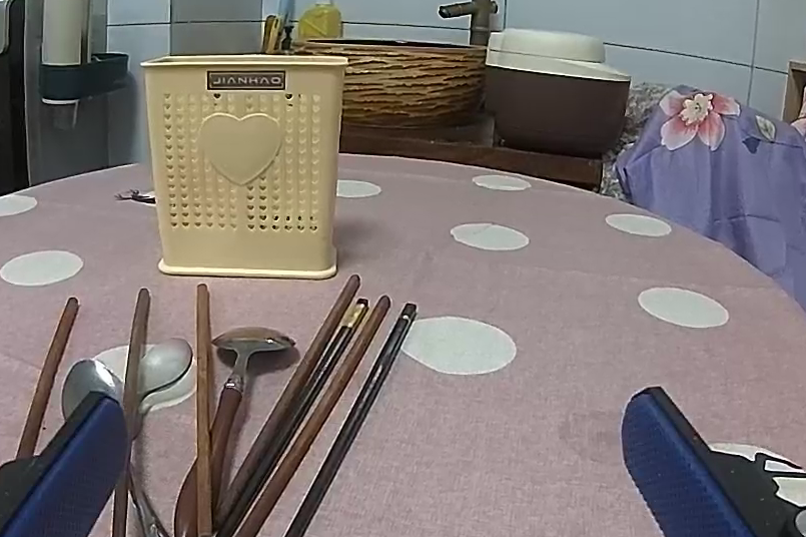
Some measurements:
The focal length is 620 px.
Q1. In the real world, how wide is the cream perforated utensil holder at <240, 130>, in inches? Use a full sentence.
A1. The real-world width of the cream perforated utensil holder at <240, 130> is close to 5.1in.

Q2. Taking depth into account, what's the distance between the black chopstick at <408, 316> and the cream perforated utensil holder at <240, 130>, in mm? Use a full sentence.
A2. The black chopstick at <408, 316> and the cream perforated utensil holder at <240, 130> are 163mm apart.

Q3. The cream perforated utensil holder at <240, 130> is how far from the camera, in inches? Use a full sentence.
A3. The camera sees the cream perforated utensil holder at <240, 130> at a depth of 15.8in.

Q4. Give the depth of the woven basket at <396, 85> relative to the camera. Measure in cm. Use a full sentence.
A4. From where the picture was taken, the woven basket at <396, 85> is about 99.2cm away.

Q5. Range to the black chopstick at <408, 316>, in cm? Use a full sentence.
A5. The distance from the camera to the black chopstick at <408, 316> is 37.7cm.

